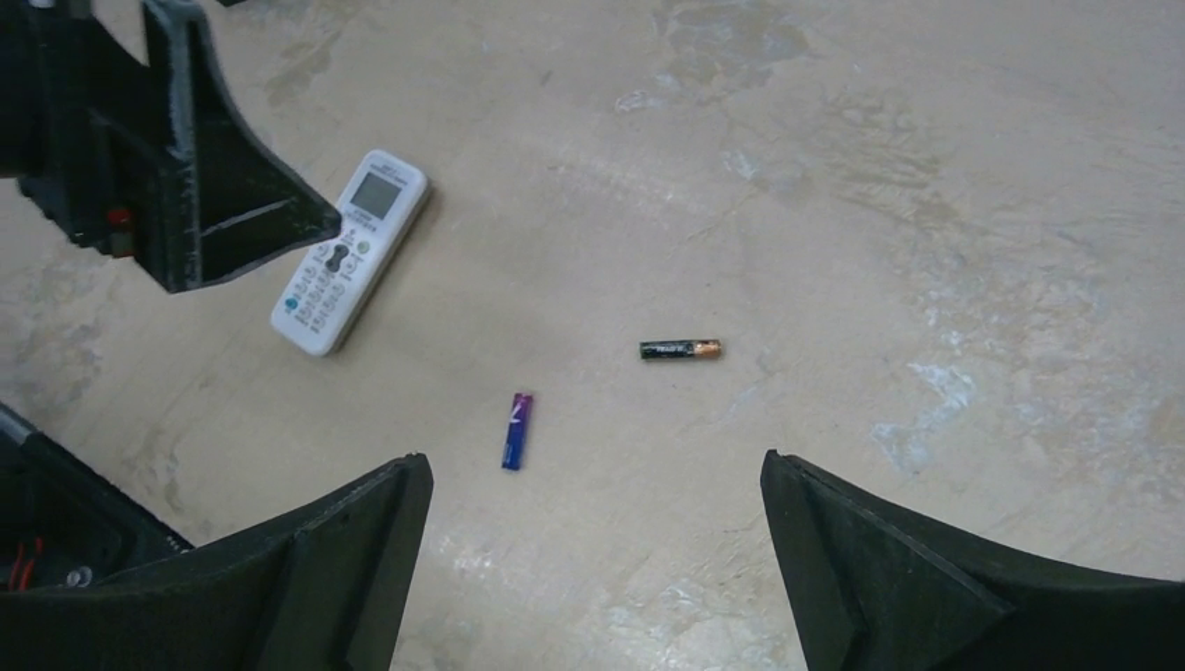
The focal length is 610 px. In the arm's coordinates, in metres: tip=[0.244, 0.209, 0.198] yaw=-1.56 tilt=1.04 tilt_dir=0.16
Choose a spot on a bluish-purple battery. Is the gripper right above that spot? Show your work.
Bluish-purple battery: pixel (520, 411)
Going straight down, the gripper lands at: (688, 462)
Error right in the picture ≈ -0.092 m
Error up in the picture ≈ 0.028 m
Picture right, in the arm's axes = (cos(yaw), sin(yaw)) = (cos(-1.56), sin(-1.56)) = (0.011, -1.000)
Picture up, in the arm's axes = (-sin(yaw), cos(yaw)) = (1.000, 0.011)
Move = error right · picture right + error up · picture up = -0.092 · (0.011, -1.000) + 0.028 · (1.000, 0.011) = (0.027, 0.092) m
Target = tip + move = (0.244, 0.209) + (0.027, 0.092) = (0.271, 0.301) m
Length of the move = √(0.027² + 0.092²) = 0.096 m
Lined up (within 0.02 m)? 0.096 ≥ 0.02, so no
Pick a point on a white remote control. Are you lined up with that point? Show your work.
White remote control: pixel (315, 313)
Going straight down, the gripper lands at: (688, 462)
Error right in the picture ≈ -0.222 m
Error up in the picture ≈ 0.090 m
Picture right, in the arm's axes = (cos(yaw), sin(yaw)) = (cos(-1.56), sin(-1.56)) = (0.011, -1.000)
Picture up, in the arm's axes = (-sin(yaw), cos(yaw)) = (1.000, 0.011)
Move = error right · picture right + error up · picture up = -0.222 · (0.011, -1.000) + 0.090 · (1.000, 0.011) = (0.088, 0.223) m
Target = tip + move = (0.244, 0.209) + (0.088, 0.223) = (0.332, 0.432) m
Length of the move = √(0.088² + 0.223²) = 0.240 m
Lined up (within 0.02 m)? 0.240 ≥ 0.02, so no
